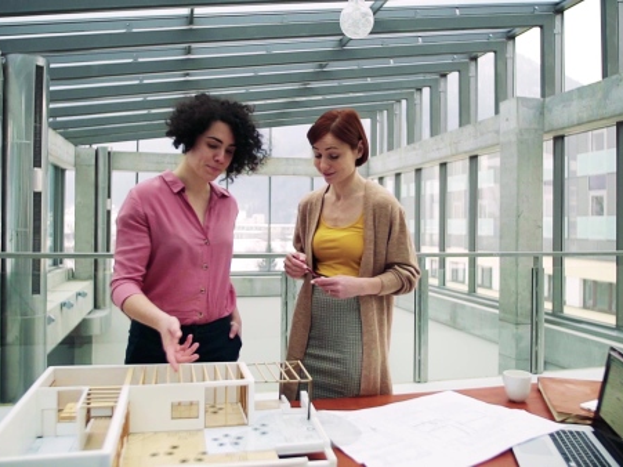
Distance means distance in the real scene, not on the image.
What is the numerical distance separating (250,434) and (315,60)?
21.5ft

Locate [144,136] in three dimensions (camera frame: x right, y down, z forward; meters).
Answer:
(-3.39, -1.97, 11.31)

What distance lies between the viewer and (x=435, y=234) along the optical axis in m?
10.5

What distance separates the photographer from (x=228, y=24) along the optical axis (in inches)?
238

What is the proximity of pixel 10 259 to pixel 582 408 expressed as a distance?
11.7 ft

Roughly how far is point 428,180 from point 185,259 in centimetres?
954

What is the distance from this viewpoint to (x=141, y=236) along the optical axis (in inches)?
60.5

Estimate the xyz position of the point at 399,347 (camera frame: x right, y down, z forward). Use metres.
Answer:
(0.63, 0.81, 3.97)

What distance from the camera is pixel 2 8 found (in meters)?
4.55

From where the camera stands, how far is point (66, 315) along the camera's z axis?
6429 millimetres

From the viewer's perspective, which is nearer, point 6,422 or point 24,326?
point 6,422

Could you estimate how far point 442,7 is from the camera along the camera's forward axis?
6.52 metres

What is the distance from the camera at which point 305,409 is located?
4.23 ft

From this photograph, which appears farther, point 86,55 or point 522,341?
point 86,55

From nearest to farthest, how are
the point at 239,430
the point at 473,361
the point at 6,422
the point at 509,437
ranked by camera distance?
the point at 6,422 < the point at 239,430 < the point at 509,437 < the point at 473,361

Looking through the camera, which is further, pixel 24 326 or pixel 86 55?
pixel 86 55

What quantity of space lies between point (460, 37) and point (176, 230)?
7277 mm

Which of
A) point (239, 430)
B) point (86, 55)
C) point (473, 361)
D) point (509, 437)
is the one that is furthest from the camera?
point (86, 55)

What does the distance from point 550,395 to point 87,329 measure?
11.1ft

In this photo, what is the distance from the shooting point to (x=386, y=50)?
7.18 m

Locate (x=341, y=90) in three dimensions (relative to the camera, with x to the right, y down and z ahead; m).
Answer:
(0.51, -2.40, 9.38)

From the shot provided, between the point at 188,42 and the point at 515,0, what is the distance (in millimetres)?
3885

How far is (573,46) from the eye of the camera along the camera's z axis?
276 inches
